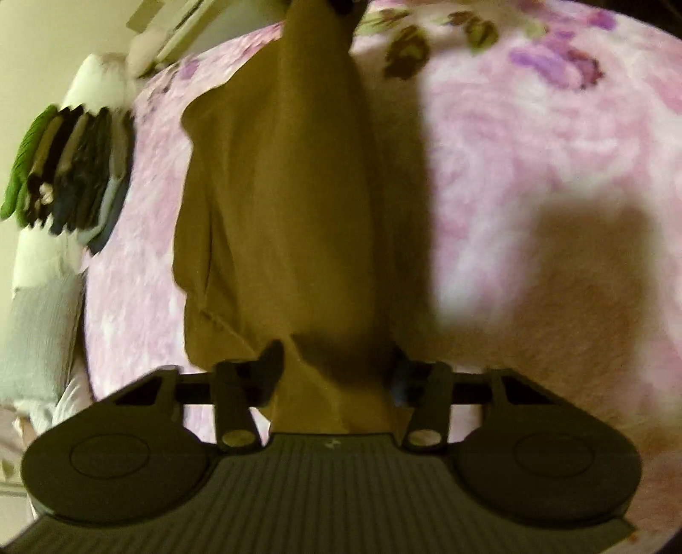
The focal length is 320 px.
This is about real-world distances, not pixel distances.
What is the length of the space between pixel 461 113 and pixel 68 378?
93.6cm

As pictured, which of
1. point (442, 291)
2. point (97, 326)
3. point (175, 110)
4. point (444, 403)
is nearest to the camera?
point (444, 403)

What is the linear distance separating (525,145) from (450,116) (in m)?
0.05

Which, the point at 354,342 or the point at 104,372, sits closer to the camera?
the point at 354,342

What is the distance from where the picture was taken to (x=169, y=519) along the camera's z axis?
1.39 inches

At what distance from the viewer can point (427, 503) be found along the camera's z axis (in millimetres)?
42

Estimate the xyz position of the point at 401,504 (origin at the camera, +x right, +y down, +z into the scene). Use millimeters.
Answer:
(11, 38, 42)

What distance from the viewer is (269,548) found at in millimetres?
33

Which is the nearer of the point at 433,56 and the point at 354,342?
the point at 354,342

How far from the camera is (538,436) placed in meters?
0.05

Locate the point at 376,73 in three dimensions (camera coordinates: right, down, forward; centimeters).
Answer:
(3.0, -14.9, 20.2)

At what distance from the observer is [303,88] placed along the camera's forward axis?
129 mm

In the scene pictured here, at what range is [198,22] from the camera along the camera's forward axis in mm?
642

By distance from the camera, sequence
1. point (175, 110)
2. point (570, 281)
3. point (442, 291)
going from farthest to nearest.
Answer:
point (175, 110) → point (442, 291) → point (570, 281)

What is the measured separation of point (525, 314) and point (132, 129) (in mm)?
929

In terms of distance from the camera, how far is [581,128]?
0.11 meters

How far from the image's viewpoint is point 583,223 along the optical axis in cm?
10.8

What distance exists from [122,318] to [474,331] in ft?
1.76

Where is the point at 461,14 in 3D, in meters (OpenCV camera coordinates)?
(0.092, -0.192, 0.164)

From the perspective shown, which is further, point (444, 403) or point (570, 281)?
point (570, 281)

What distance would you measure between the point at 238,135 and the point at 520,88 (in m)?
0.18

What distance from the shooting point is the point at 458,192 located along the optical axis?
0.486 feet

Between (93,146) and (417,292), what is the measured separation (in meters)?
0.79
